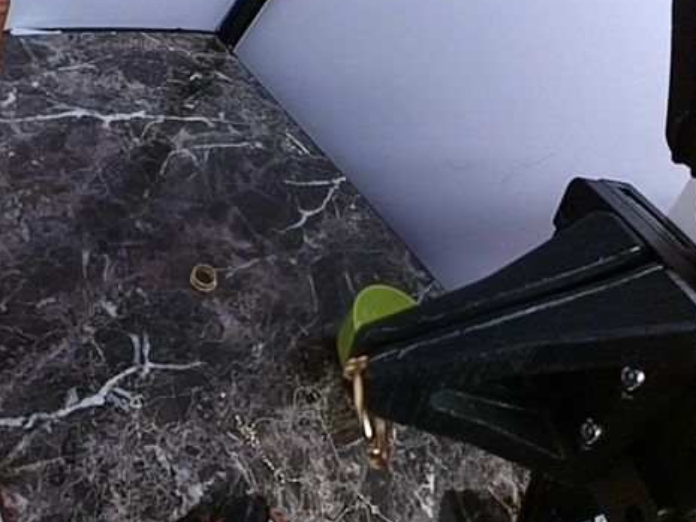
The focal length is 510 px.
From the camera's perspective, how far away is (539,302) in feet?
0.36

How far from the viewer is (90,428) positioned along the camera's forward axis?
0.27 m

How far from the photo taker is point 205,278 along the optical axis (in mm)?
405

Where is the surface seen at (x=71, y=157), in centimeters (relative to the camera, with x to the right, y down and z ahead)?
(-23.3, -8.6, 38.5)

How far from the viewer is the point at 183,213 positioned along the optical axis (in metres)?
0.43

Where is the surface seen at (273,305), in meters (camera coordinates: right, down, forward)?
(-0.064, 0.038, 0.436)

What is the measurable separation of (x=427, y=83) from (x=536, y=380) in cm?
57.9

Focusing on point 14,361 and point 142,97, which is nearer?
point 14,361

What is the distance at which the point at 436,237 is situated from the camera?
70.1 cm

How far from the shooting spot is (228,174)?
50.7 cm

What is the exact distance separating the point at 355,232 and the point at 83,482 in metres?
0.41

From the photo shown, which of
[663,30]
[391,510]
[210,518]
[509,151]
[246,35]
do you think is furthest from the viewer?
[246,35]

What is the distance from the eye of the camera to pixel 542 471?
12.9 centimetres

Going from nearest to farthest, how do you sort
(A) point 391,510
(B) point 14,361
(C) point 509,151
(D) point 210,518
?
(B) point 14,361 < (D) point 210,518 < (A) point 391,510 < (C) point 509,151

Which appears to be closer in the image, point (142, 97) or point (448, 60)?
point (142, 97)

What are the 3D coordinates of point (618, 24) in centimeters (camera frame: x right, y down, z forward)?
(32.2, -27.7, 50.5)

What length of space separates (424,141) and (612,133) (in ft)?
0.81

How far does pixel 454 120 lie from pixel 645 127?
0.810ft

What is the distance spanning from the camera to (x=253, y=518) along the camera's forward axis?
0.08 m

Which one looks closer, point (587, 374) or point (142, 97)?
point (587, 374)

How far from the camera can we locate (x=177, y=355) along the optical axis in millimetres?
346

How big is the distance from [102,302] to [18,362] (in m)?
0.08

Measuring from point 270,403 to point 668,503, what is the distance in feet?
0.99
